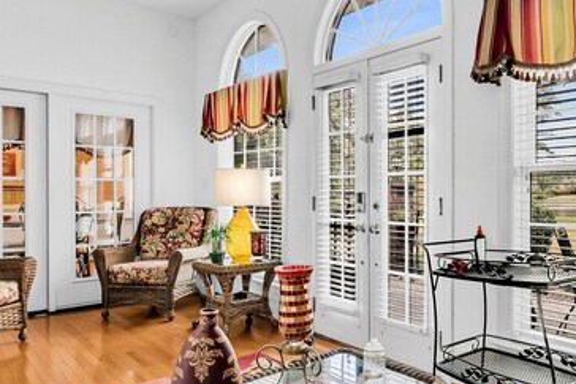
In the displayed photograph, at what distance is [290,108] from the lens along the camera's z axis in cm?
415

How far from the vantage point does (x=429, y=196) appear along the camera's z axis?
2.94 m

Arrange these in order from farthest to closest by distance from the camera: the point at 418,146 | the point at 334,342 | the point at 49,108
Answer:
1. the point at 49,108
2. the point at 334,342
3. the point at 418,146

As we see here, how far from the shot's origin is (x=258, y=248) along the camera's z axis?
4.30 meters

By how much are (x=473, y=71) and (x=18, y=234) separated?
421 centimetres

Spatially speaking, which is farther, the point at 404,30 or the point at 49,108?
the point at 49,108

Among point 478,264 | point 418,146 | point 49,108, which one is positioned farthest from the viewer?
point 49,108

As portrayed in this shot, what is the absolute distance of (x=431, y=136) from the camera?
9.65 feet

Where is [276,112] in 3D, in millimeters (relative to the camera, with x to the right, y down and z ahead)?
(-76, -650, 4165)

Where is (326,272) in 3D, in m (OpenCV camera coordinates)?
(0.31, 0.63, 3.77)

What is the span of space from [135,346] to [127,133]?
2.39 metres

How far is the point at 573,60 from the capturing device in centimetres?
208

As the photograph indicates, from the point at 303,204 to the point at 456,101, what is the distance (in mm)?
1607

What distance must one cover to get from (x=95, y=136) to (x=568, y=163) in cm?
433

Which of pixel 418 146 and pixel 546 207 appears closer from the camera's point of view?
pixel 546 207

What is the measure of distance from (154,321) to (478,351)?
2934 mm

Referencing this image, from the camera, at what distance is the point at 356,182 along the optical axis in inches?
135

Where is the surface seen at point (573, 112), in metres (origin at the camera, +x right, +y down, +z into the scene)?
(1.40, -0.39, 2.27)

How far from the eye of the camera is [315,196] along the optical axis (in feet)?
12.6

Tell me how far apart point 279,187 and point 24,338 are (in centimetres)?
225

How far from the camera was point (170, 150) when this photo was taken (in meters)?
5.48

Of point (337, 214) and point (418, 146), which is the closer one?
point (418, 146)

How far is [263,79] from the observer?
432cm
